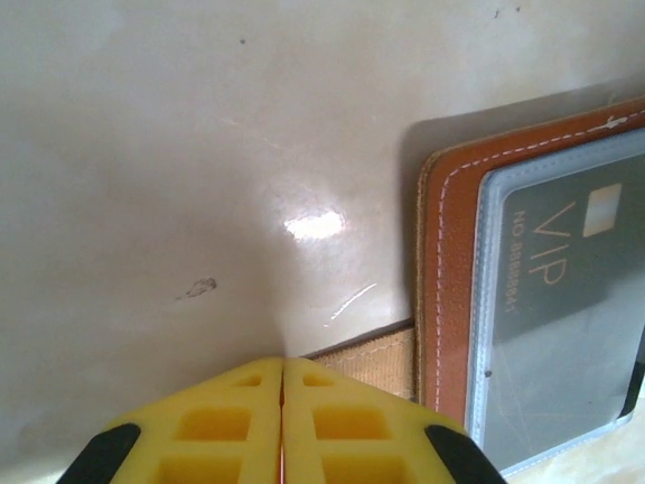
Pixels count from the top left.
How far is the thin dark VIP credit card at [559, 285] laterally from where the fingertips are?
62 mm right
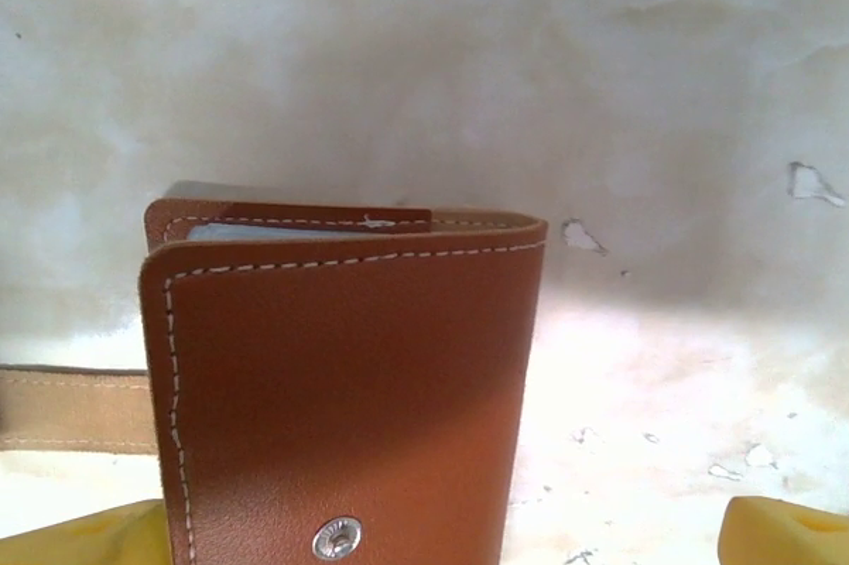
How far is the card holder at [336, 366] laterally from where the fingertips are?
18 mm left
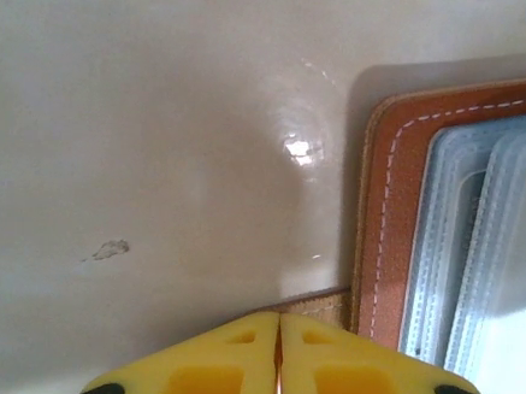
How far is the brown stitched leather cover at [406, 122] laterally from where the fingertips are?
20 mm right
